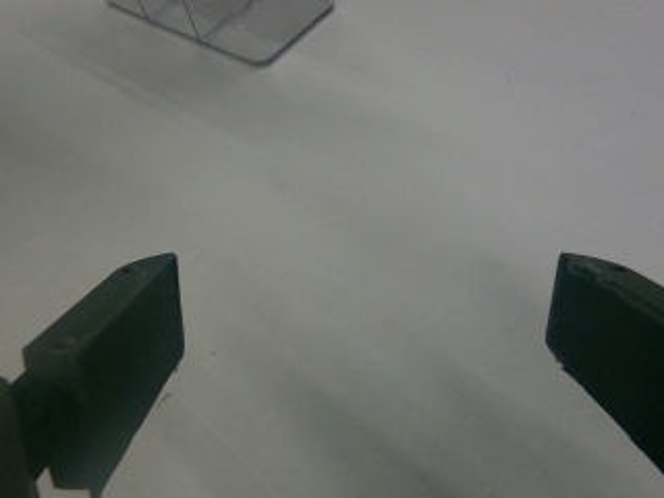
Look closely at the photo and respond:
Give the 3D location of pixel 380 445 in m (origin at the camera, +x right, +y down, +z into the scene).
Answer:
(0.013, 0.053, 0.122)

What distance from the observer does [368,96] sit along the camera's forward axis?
0.636 feet

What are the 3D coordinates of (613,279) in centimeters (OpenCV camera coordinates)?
(5.0, 0.5, 8.0)

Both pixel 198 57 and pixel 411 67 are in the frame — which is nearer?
pixel 411 67

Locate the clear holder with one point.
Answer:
(227, 21)

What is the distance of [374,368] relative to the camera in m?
0.133

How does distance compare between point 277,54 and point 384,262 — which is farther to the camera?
point 277,54

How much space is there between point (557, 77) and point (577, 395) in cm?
13.0

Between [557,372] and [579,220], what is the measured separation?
5.4cm

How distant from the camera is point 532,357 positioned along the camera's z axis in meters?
0.130

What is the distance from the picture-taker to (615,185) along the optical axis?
6.20 inches

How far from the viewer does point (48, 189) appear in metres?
0.185

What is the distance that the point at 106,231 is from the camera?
0.170 meters

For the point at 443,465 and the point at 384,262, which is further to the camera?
the point at 384,262

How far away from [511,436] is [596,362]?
0.046 metres

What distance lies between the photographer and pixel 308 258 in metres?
0.155

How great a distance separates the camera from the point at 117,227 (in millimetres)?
171

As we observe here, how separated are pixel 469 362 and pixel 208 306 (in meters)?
0.084
